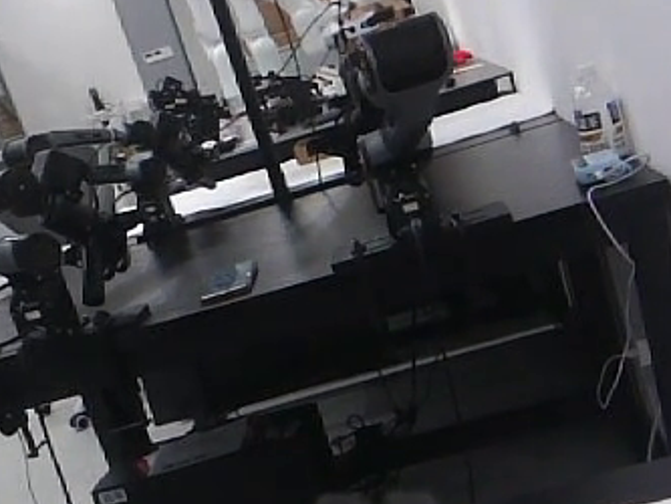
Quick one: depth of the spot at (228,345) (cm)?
133 cm

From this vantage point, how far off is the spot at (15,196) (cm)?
133 cm

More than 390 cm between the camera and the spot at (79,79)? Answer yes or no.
yes

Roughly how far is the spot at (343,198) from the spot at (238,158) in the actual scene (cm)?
60 cm

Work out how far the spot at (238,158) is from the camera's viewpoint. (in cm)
234 cm

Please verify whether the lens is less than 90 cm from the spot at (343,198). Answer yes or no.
no

